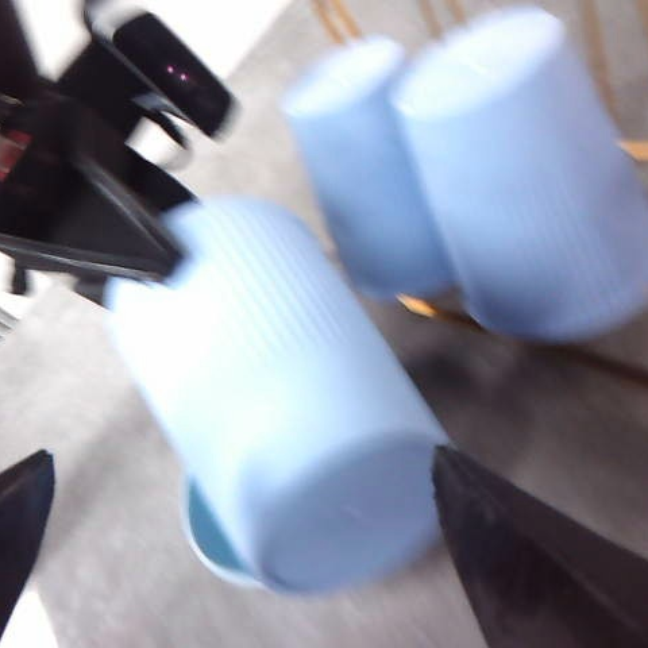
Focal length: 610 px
distance left right from fingers to the cup @ <548, 223> in cm?
Answer:
right by 10.7
Tell me the along-axis distance from the gripper's tips to the cup @ <548, 223>. Give it in cm.
Answer:
10.9
tell me up or down in the wrist image to point at the cup @ <548, 223>
Answer:
up
